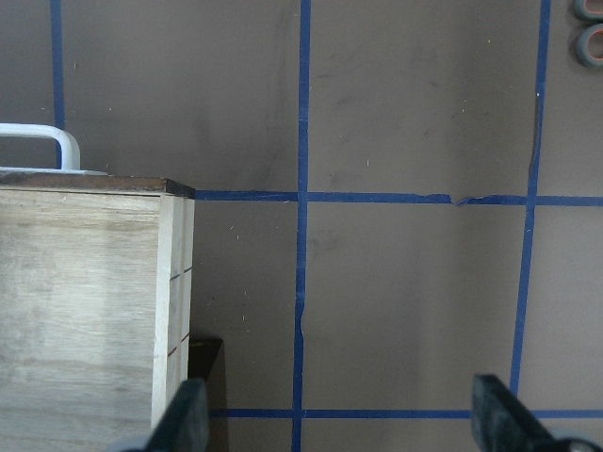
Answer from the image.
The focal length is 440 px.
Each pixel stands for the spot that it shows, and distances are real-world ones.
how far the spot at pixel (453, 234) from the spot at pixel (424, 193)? 2.1 inches
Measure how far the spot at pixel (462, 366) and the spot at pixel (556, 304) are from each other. 4.8 inches
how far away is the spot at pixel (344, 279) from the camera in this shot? 18.2 inches
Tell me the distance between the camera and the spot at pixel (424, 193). 17.7 inches
